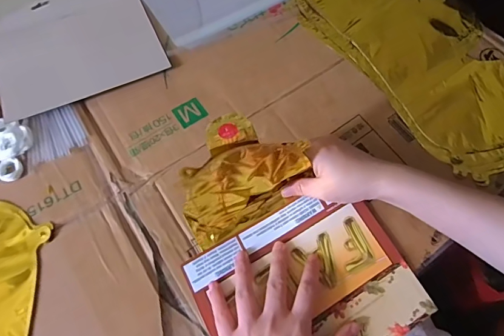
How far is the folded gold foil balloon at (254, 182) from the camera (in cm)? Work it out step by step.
Edges: (183, 213), (307, 143)
True size ≈ 13.2 cm
Apparent size = √((307 - 183)² + (213 - 143)²) = 142 px
Focal length ≈ 400 px
Distance from the camera = focal length · true size / apparent size = 400 · 13.2 / 142 = 37.2 cm
